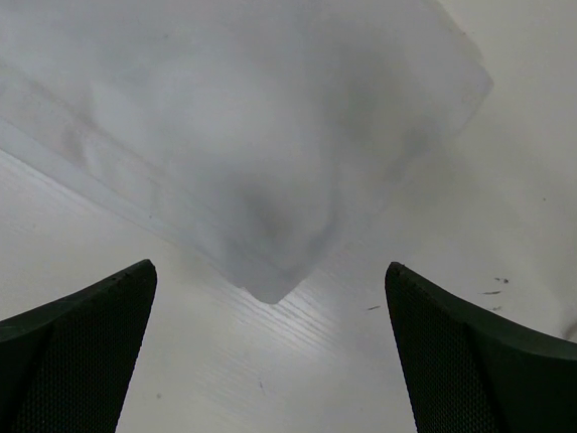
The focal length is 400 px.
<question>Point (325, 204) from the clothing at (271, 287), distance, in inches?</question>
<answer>~2.5 in</answer>
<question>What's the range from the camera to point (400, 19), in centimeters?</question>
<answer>~19.0 cm</answer>
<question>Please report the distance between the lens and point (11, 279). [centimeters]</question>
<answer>~22.5 cm</answer>
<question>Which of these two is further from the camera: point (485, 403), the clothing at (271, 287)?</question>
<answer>The clothing at (271, 287)</answer>
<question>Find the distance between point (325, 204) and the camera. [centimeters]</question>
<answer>~22.6 cm</answer>
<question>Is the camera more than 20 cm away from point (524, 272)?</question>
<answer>Yes</answer>
